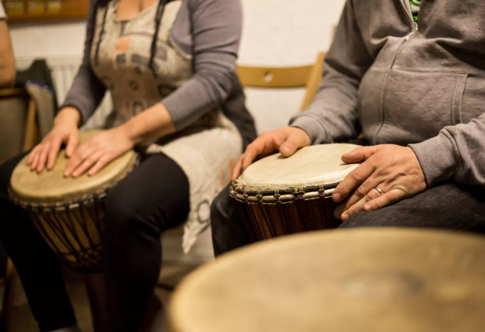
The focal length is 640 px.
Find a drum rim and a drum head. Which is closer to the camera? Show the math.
Drum rim: pixel (69, 198), depth ~ 161.9 cm
Drum head: pixel (299, 169), depth ~ 141.0 cm
Compare the depths: 141.0 < 161.9
Closer: drum head
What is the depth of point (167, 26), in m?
1.86
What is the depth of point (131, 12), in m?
1.95
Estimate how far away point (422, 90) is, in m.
1.42
